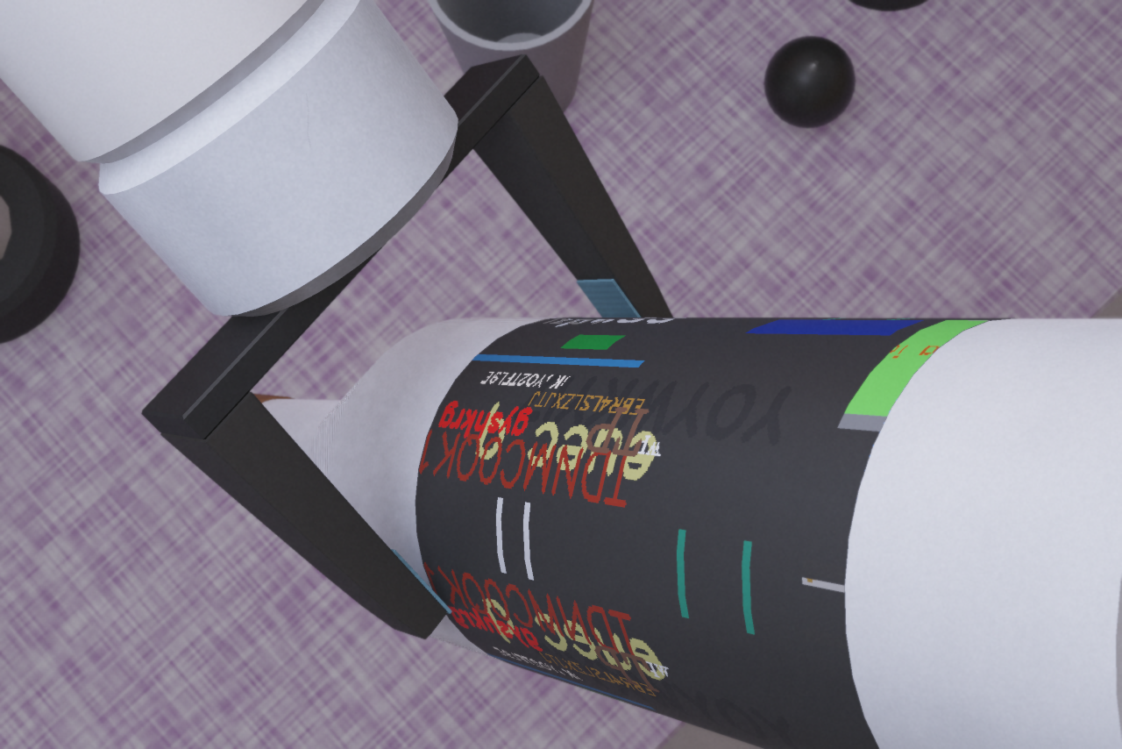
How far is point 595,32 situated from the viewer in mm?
641

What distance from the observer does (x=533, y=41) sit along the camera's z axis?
530 millimetres

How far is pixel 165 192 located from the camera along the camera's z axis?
232 millimetres

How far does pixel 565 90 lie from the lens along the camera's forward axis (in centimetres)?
60.4

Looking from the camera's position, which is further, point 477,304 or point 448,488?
point 477,304

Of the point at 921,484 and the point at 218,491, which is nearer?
the point at 921,484

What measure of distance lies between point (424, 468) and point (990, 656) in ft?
0.431

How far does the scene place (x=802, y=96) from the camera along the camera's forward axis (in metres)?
0.595

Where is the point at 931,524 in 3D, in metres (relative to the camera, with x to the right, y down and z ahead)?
(0.049, 0.020, 0.182)

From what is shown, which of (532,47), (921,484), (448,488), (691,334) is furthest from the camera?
(532,47)

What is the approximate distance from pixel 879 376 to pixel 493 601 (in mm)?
94

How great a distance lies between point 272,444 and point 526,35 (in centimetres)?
42.5

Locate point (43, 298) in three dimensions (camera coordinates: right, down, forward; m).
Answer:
(-0.224, -0.033, 0.601)

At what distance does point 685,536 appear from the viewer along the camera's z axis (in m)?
0.217

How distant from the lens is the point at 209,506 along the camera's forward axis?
599 mm

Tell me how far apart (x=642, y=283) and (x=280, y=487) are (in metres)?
0.097

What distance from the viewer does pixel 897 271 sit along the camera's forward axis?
24.12 inches
